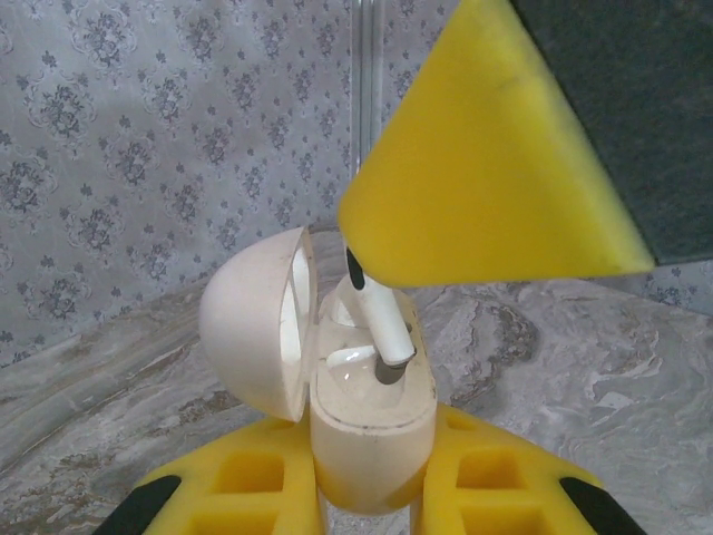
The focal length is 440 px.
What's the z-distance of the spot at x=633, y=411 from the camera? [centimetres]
roughly 39.3 centimetres
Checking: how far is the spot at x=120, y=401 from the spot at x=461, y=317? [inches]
roughly 14.5 inches
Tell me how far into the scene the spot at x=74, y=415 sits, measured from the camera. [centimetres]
roughly 38.1 centimetres
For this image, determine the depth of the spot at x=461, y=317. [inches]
roughly 20.7 inches
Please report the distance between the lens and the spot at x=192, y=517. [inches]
roughly 2.1 inches
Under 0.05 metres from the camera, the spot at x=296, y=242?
no
